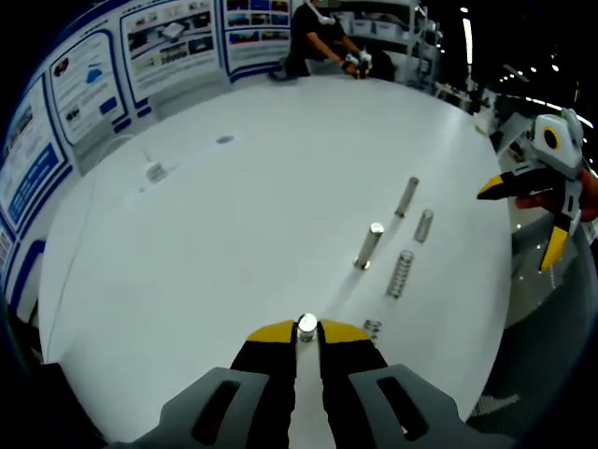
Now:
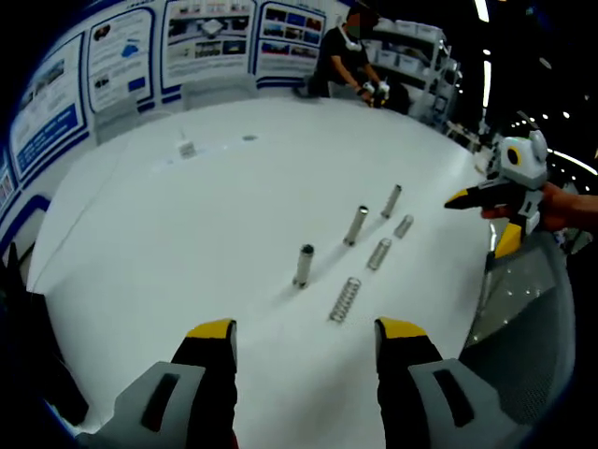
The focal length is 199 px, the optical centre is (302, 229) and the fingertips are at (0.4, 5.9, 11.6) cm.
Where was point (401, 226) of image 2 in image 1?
[421, 227]
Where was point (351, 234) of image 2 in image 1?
[363, 257]
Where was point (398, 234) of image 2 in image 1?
[419, 238]
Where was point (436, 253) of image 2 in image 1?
[464, 252]
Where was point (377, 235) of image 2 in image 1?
[395, 243]
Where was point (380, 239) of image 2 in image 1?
[400, 252]
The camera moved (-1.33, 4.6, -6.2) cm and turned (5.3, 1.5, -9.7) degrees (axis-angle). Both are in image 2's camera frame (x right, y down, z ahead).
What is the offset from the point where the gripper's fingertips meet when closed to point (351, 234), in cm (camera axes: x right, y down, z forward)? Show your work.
In image 1: (363, 257)
Lens distortion: small
Without the rotation = (363, 257) rotated by (-5.3, -1.5, 9.7) degrees = (351, 285)
Shift in y = 285 - 234 = 51 px
Pixels from centre = 285 - 229 = 56 px
Depth = (focal length × move down - pixels from centre × move ahead) / shift = (199 × 4.6 - 56 × (-6.2)) / 51 = (915.4 - (-347.2)) / 51 = 1262.6 / 51 = 24.8 cm
Right of the camera ≈ 6.3 cm
Down from the camera ≈ 0.6 cm
Offset = (right, down, depth) - fingertips = (6.3, 0.6, 24.8) - (0.4, 5.9, 11.6) = (5.9, -5.3, 13.2) cm
If I closed now, would that point be between the fingertips? no
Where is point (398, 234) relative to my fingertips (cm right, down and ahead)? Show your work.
In image 1: (419, 238)
Lens distortion: too large to triangulate
Estimated depth ≈ 27.5 cm
Right of the camera ≈ 14.5 cm
Down from the camera ≈ 0.8 cm
Offset = (right, down, depth) - fingertips = (14.5, 0.8, 27.5) - (0.4, 5.9, 11.6) = (14.1, -5.1, 15.9) cm
If I closed now, would that point be between the fingertips? no
